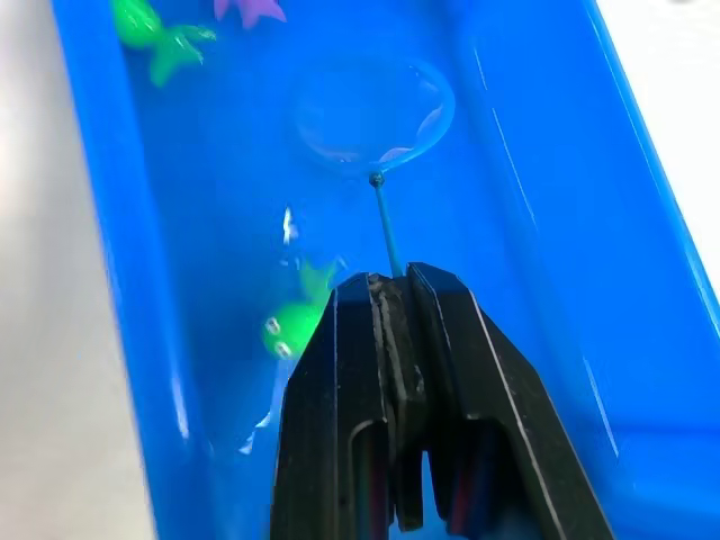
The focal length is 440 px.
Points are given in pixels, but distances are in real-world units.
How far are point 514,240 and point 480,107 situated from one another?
0.063 metres

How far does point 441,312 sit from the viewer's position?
6.9cm

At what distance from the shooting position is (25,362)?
0.398 ft

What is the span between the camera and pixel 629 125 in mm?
146

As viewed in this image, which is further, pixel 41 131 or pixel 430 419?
pixel 41 131

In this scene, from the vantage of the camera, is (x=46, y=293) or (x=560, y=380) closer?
(x=46, y=293)

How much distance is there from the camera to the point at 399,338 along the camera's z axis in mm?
70

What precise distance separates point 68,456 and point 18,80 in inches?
4.59

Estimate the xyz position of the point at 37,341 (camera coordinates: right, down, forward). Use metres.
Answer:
(-0.091, 0.021, 0.123)

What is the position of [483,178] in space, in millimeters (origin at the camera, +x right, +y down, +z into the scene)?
(54, -39, 193)

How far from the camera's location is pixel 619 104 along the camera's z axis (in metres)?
0.148

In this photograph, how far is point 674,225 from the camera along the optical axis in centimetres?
13.8

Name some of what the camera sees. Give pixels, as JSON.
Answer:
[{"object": "net", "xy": [378, 119]}]

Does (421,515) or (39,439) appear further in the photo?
(39,439)

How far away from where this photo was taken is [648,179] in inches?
5.65

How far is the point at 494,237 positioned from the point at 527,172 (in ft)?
0.100

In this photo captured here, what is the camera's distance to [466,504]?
6.2 centimetres

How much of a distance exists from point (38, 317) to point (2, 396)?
0.073 ft
